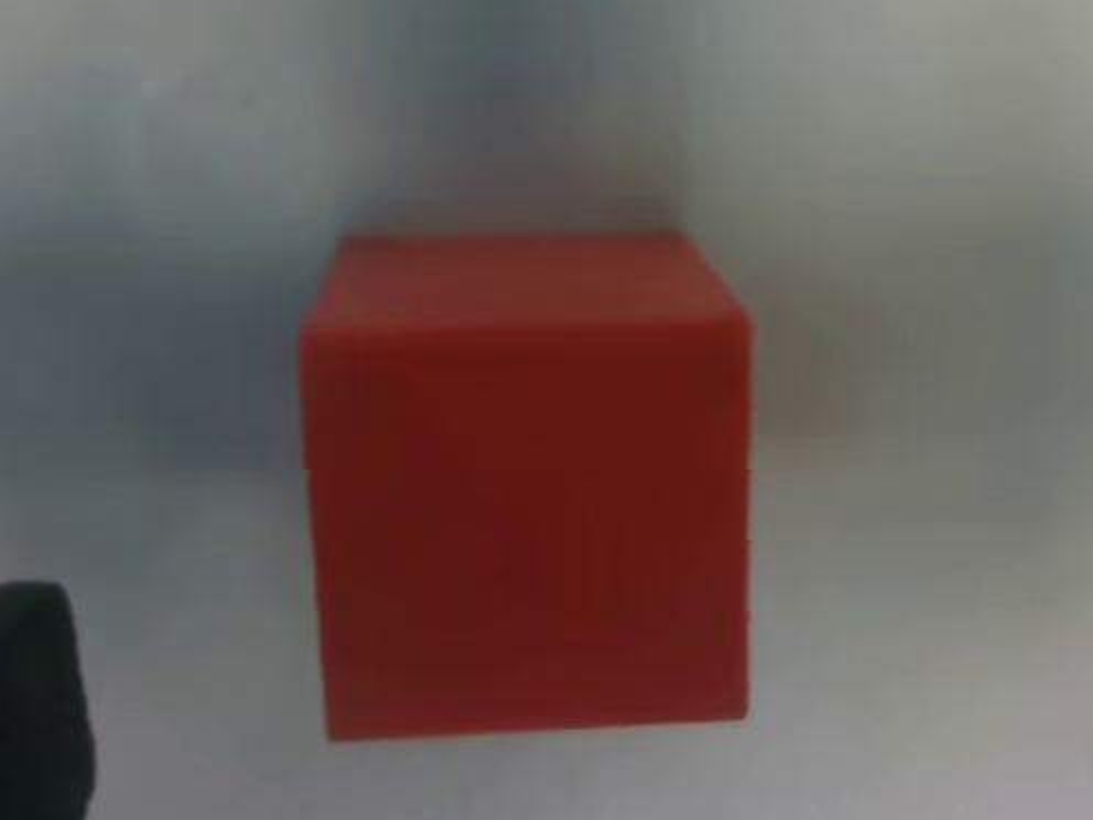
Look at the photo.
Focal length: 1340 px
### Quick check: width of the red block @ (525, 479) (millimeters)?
I'd say 42 mm.

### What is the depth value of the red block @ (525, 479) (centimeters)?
I'd say 12.8 cm.

